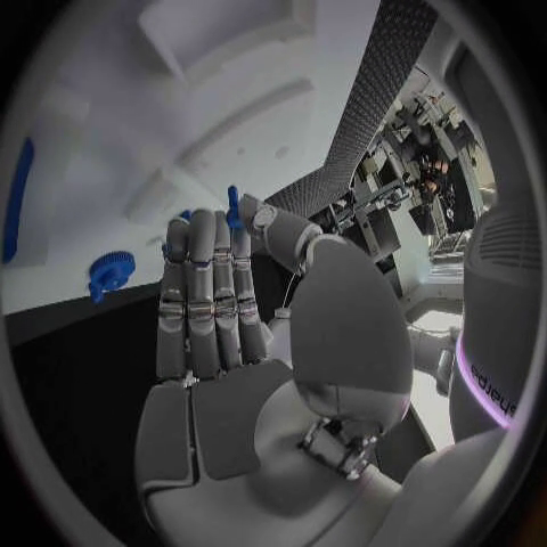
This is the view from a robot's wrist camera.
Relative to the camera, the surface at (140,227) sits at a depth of 0.122 meters.
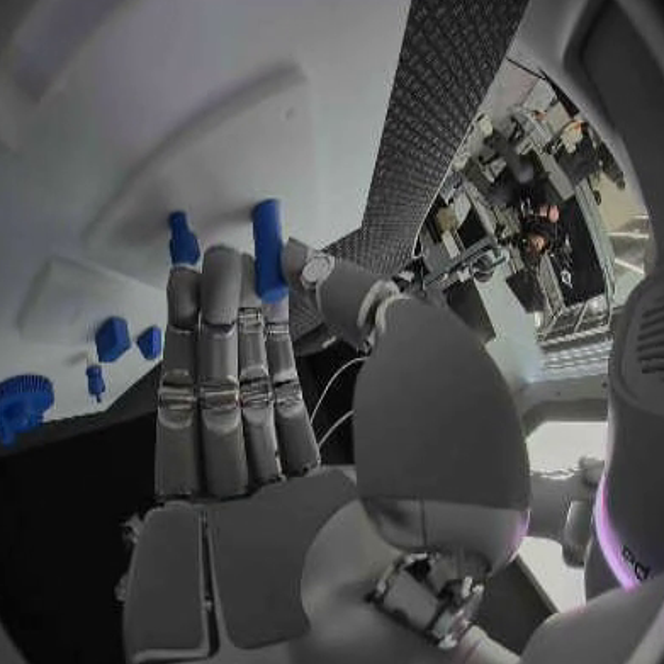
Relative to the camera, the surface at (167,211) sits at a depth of 0.082 meters.
